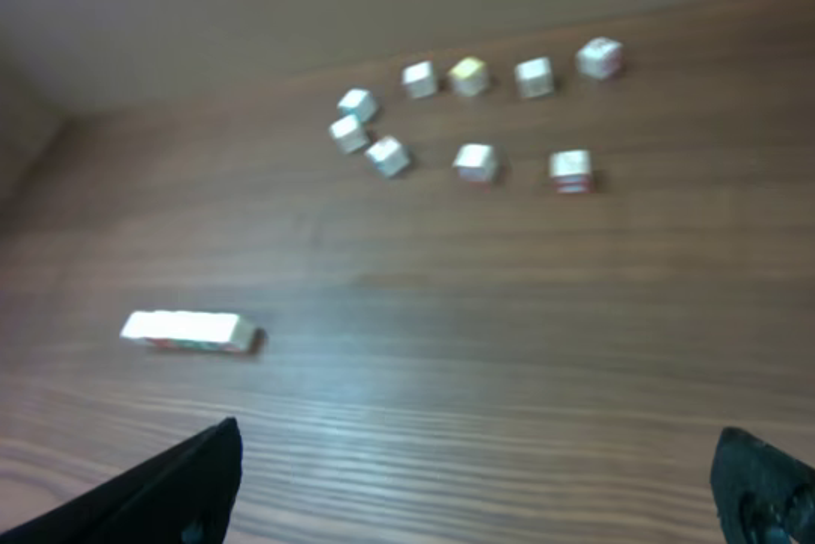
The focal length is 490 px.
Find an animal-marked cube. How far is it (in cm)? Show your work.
Position in the image: (599, 55)
Opposite edges: (577, 58), (622, 58)
Size in the image = 622 - 577 = 45 px
Actual size ≈ 5.2 cm
Depth = focal length * actual size / size in the image = 490 * 5.2 / 45 = 56.6 cm
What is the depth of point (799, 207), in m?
0.420
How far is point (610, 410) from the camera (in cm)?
37.8
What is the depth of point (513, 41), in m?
0.649
